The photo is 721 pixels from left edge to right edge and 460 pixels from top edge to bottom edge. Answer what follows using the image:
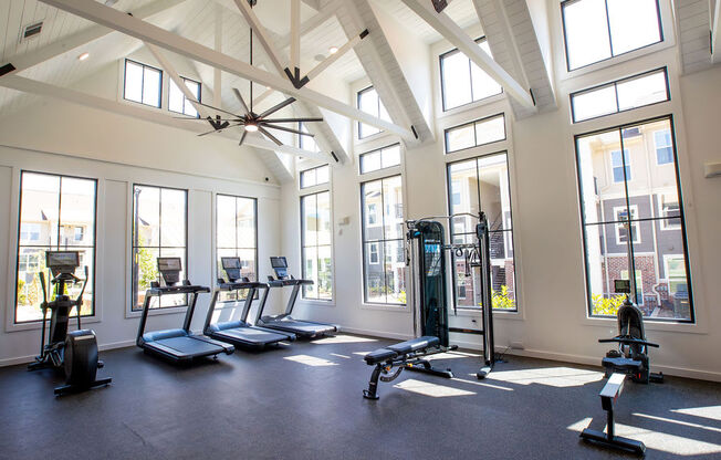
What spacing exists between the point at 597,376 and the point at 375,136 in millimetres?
5755

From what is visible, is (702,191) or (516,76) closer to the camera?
(702,191)

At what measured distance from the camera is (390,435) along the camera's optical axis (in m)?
3.48

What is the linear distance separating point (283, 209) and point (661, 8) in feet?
27.2

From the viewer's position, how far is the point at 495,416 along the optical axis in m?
3.83

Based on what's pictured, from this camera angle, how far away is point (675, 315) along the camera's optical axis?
5133mm

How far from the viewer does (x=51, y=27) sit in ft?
14.8

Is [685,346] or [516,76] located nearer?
[685,346]

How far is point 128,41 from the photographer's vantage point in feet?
22.9

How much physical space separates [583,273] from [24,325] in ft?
29.1

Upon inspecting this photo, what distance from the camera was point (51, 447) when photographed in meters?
3.40

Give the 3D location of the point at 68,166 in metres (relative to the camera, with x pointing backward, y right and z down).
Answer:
(-7.11, -5.33, -1.16)

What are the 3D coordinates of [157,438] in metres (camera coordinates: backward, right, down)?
(-3.52, -1.83, 1.88)

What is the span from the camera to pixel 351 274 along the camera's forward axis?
859 cm

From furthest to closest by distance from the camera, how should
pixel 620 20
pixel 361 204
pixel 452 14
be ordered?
pixel 361 204 → pixel 452 14 → pixel 620 20

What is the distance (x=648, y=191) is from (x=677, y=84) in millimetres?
1411

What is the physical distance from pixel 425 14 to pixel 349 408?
14.0 ft

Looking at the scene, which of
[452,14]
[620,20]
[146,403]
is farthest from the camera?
[452,14]

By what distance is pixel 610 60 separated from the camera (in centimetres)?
552

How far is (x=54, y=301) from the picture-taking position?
5801 millimetres

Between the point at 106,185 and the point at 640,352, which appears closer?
the point at 640,352

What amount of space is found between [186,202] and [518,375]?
7351 mm

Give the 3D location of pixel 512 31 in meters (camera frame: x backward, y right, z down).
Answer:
(-5.27, 2.06, -2.69)
